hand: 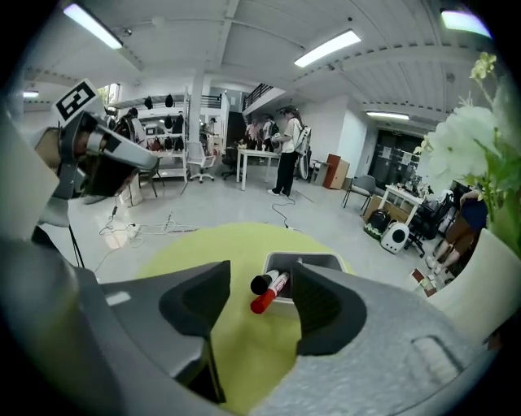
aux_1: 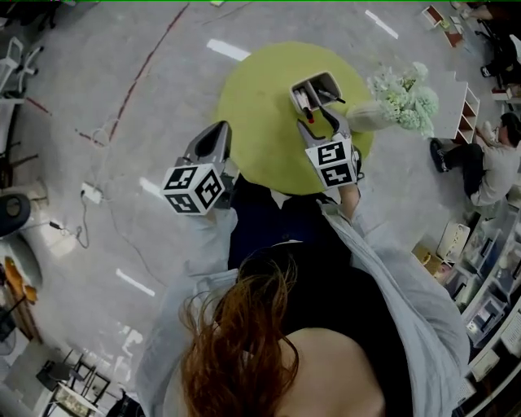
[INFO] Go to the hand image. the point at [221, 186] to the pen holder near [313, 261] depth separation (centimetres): 225
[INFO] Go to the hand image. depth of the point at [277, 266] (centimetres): 20
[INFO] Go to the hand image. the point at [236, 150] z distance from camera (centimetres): 305
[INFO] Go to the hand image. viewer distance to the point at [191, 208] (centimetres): 159
